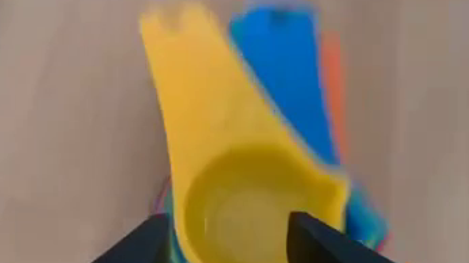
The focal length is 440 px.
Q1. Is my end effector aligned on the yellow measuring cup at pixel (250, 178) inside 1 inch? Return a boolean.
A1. true

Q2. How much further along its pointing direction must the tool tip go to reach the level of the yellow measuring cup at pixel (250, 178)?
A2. 50 millimeters

